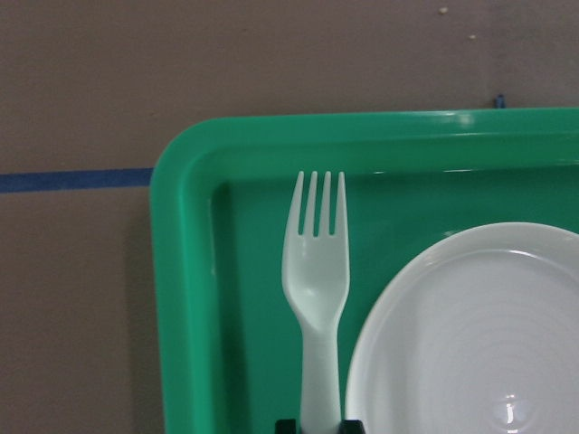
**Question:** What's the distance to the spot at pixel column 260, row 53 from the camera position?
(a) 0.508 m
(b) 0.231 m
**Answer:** b

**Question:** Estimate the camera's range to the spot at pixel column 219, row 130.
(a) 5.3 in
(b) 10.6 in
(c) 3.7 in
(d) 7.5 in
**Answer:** d

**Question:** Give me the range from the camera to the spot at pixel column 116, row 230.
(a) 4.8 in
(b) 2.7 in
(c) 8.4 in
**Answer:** c

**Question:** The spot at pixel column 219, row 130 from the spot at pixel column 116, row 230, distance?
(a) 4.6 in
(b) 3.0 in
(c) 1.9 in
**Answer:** b

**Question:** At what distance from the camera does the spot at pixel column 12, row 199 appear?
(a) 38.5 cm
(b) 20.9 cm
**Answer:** b

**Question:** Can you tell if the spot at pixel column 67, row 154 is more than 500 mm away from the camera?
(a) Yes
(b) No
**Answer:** b

